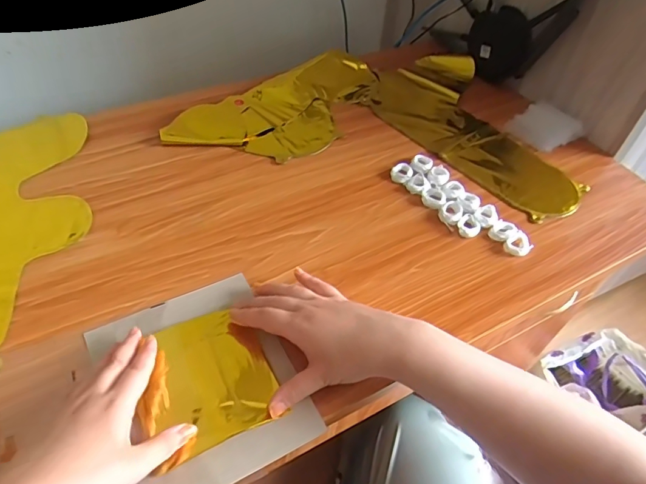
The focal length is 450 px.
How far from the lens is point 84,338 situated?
17.26 inches

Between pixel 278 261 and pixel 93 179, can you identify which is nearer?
pixel 278 261

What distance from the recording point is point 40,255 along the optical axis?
50.1cm

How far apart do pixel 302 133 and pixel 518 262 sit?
0.348 metres

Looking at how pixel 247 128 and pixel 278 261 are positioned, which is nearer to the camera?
pixel 278 261

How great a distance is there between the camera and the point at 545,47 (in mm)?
689

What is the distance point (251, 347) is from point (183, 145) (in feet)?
1.071

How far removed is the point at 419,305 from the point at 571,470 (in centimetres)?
19.7

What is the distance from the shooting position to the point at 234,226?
0.539 m

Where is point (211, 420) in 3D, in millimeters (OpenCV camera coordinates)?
(-95, 153, 388)

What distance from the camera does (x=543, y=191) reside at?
0.611 meters

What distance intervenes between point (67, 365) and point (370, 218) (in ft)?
1.159

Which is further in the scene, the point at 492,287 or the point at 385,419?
the point at 385,419

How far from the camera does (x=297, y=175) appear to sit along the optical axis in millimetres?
602

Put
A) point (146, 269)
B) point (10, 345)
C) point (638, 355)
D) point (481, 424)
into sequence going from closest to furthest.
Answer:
point (481, 424) → point (10, 345) → point (146, 269) → point (638, 355)

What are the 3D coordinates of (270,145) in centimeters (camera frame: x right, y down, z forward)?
(-7.4, -13.7, 64.3)

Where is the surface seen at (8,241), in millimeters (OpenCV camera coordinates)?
(-351, 0, 506)

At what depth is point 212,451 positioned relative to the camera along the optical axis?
1.226 ft

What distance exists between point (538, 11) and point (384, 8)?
40.9 cm

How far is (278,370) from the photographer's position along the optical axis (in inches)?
16.93

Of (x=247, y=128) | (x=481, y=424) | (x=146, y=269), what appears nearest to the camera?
(x=481, y=424)

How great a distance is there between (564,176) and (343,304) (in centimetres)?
40.7

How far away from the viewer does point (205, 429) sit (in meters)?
0.384
